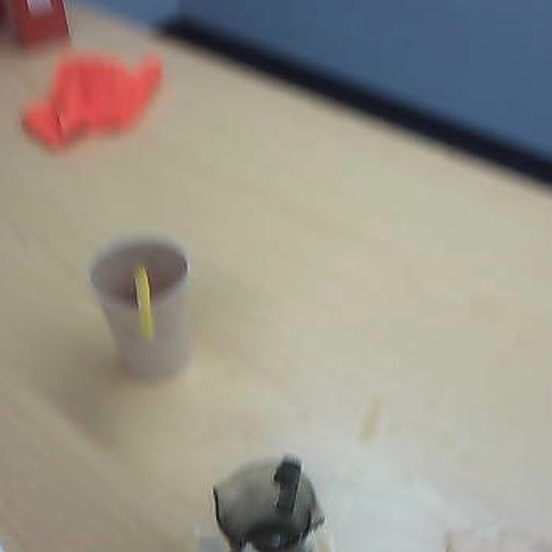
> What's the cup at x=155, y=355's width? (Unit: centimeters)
6.1
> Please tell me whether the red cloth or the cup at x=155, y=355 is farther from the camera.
red cloth
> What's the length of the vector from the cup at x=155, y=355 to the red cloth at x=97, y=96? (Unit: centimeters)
42.9
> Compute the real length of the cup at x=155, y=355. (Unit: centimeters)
10.7
